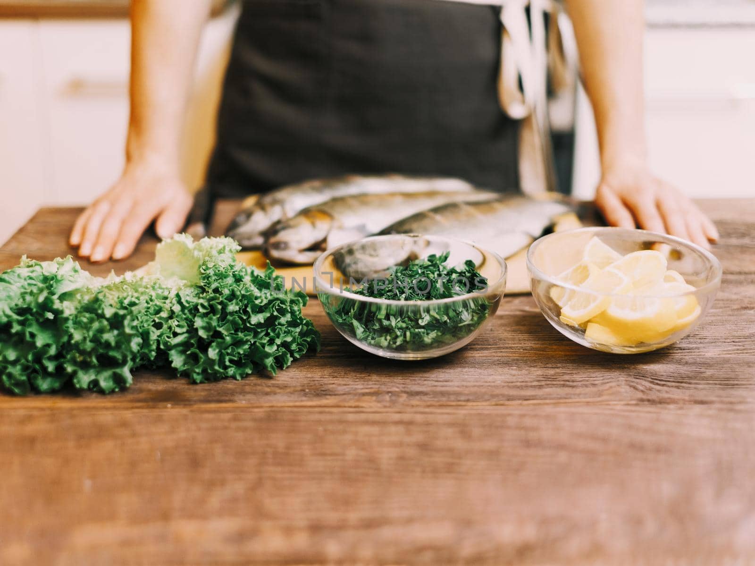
(1) Say the depth of the wooden cutting board.
Options: 166.3 centimeters | 88.9 centimeters
Solution: 88.9 centimeters
(2) larger object among the bowl of chopped green herbs at 409,293 and the lemon slice at 639,316?
Options: the lemon slice | the bowl of chopped green herbs
Solution: the bowl of chopped green herbs
(3) how long the glass bowl of lemon slices at 622,286 in real life
Options: 14.4 centimeters | 22.5 centimeters
Solution: 14.4 centimeters
